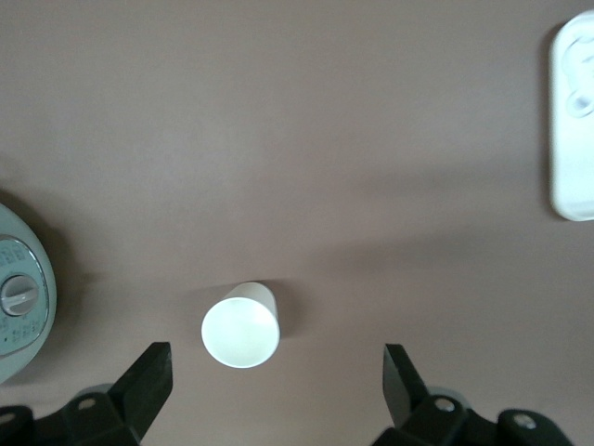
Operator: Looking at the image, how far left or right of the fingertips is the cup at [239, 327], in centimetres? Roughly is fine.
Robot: Just about 5 centimetres to the left.
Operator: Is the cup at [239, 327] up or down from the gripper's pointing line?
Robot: Move down.
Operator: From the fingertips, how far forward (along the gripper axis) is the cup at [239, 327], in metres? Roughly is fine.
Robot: Close to 0.19 metres.
